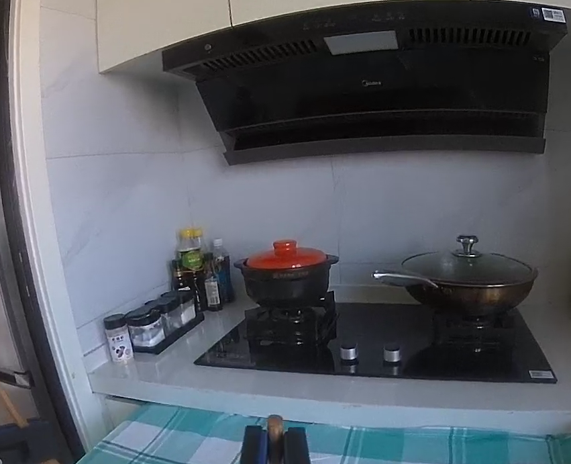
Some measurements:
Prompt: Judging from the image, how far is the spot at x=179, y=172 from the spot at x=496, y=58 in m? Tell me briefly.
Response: approx 0.97 m

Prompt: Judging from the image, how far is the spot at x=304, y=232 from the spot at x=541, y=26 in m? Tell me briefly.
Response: approx 0.87 m

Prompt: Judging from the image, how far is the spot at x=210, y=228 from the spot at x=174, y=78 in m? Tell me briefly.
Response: approx 0.50 m

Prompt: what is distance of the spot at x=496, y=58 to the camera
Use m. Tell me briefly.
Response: Maybe 0.82 m.

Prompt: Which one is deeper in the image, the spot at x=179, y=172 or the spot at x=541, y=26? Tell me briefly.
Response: The spot at x=179, y=172 is the more distant one.

